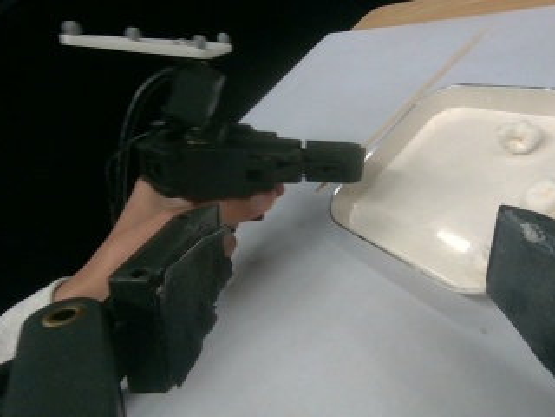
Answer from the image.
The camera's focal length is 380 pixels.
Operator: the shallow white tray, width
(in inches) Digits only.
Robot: 5.7
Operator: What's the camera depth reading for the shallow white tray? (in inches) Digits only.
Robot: 10.5
